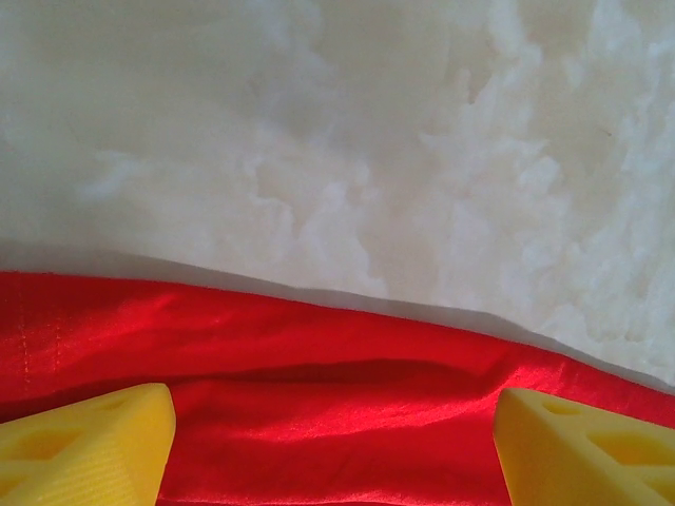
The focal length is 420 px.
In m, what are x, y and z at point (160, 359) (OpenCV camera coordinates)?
(-0.046, 0.028, 0.111)

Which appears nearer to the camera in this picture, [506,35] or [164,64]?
[164,64]

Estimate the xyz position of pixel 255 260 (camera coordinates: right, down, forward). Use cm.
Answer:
(-2.3, 0.1, 12.8)

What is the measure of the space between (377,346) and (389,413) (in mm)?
25

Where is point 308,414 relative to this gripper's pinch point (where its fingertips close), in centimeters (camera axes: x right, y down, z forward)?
(-0.8, 1.6, 3.7)

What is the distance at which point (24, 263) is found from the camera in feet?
0.340

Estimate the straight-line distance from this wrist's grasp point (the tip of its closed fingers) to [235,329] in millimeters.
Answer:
40

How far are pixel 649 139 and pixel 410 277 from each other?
13.4 cm

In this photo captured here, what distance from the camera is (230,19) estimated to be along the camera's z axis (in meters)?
0.107

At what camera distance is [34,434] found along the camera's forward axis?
7.1 cm

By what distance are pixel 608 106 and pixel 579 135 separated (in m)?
0.018

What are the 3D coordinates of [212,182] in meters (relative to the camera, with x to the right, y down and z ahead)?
(-0.033, -0.021, 0.116)

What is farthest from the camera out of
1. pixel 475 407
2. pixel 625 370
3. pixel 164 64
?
pixel 625 370

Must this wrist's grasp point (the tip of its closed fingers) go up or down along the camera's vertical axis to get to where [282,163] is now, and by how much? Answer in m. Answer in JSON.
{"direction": "up", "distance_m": 0.062}

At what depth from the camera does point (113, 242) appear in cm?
11.1

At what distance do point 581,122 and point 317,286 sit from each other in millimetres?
127

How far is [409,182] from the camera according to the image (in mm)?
142

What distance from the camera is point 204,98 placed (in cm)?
11.0

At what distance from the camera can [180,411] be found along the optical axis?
0.375ft

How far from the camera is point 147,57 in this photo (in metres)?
0.102

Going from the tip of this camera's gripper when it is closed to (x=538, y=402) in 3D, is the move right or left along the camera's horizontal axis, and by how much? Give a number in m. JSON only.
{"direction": "right", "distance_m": 0.041}

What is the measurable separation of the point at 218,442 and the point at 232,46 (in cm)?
11.0

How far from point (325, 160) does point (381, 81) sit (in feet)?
0.098

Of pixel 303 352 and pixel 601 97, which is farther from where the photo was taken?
pixel 601 97

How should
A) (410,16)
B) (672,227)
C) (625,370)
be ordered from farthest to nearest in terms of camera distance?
(625,370)
(672,227)
(410,16)

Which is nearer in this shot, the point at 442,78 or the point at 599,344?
the point at 442,78

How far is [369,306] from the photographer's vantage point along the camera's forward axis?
15.0cm
